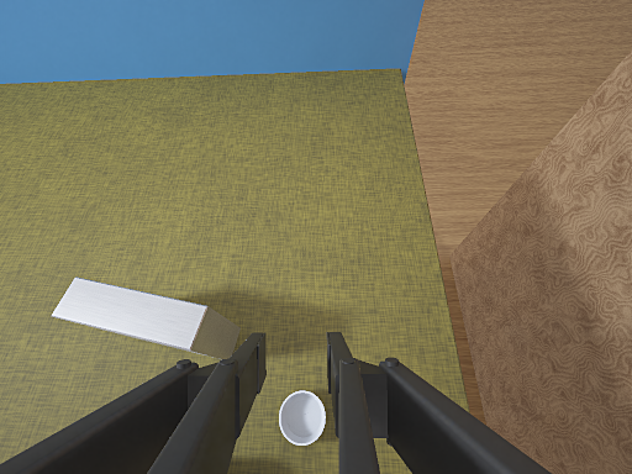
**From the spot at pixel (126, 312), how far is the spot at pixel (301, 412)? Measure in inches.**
5.8 in

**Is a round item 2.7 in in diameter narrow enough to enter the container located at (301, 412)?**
no

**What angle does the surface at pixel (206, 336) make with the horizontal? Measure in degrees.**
90 degrees

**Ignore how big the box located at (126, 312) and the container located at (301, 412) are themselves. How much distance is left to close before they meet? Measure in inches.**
2.3 in

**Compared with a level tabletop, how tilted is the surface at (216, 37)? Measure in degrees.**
90 degrees

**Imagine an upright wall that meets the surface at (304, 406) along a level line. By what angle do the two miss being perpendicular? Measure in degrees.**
0 degrees

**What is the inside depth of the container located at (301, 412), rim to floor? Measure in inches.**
0.6 in

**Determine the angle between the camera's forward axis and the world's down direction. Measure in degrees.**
28 degrees

